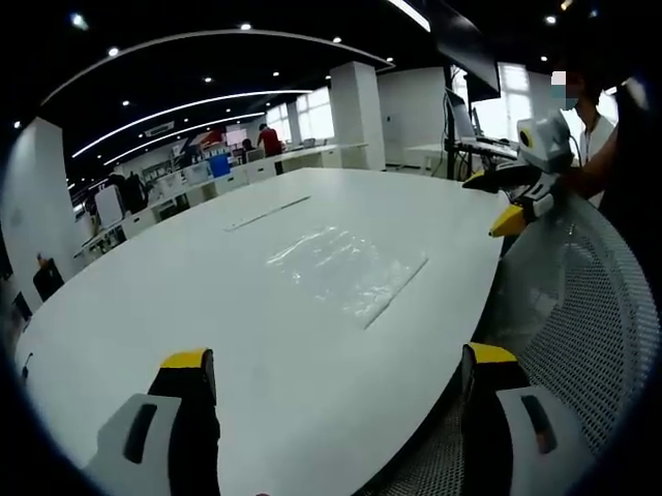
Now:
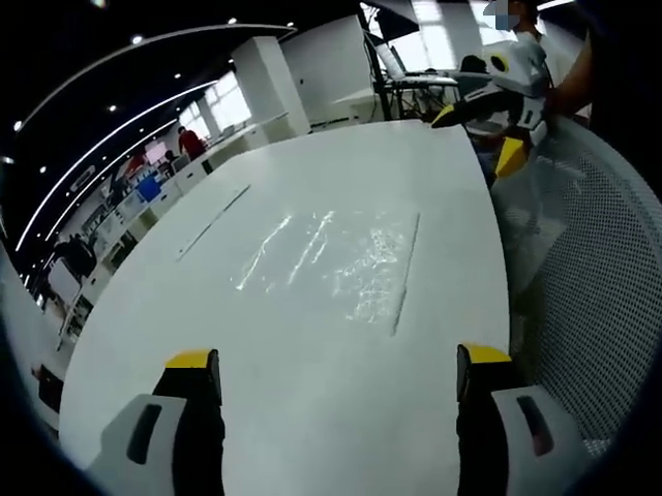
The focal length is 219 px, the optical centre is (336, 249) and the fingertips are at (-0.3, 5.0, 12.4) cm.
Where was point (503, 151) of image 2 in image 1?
[502, 214]
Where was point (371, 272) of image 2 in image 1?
[370, 286]
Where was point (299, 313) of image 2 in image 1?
[303, 297]
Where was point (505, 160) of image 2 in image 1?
[500, 222]
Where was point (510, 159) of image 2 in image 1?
[506, 222]
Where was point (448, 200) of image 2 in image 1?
[458, 255]
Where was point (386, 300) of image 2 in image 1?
[370, 307]
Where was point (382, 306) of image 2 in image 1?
[365, 309]
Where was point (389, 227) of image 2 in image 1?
[399, 261]
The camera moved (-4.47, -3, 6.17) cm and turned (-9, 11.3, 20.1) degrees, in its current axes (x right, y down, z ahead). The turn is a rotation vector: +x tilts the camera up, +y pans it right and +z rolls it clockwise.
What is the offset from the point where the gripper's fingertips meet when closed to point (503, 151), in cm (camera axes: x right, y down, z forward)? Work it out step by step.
In image 1: (502, 214)
Lens distortion: too large to triangulate
Depth ≈ 15.4 cm
Right of the camera ≈ 16.6 cm
Down from the camera ≈ -9.8 cm
Offset = (right, down, depth) − fingertips = (16.6, -9.8, 15.4) − (-0.3, 5.0, 12.4) = (16.9, -14.8, 3.0) cm
If I closed now, would that point be between the fingertips? no
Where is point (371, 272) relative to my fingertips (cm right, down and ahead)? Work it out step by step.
In image 1: (370, 286)
Lens distortion: small
Corrected for the turn = (370, 286) rotated by (9, -11.3, -20.1) degrees = (332, 245)
Disparity in x = 332 − 371 = -39 px
Pixels from centre = 332 − 336 = -4 px
Depth = (focal length × move right − pixels from centre × move ahead) / disparity = (219 × (-4.47) − (-4) × 6.17) / (-39) = (-978.93 − (-24.68)) / (-39) = -954.25 / (-39) = 24.5 cm
Right of the camera = (x − centre x) × depth / focal length = (371 − 336) × 24.5 / 219 = 3.9 cm
Down from the camera = (y − centre y) × depth / focal length = (272 − 249) × 24.5 / 219 = 2.6 cm
Offset = (right, down, depth) − fingertips = (3.9, 2.6, 24.5) − (-0.3, 5.0, 12.4) = (4.2, -2.4, 12.1) cm
If I closed now, would that point be between the fingertips? no
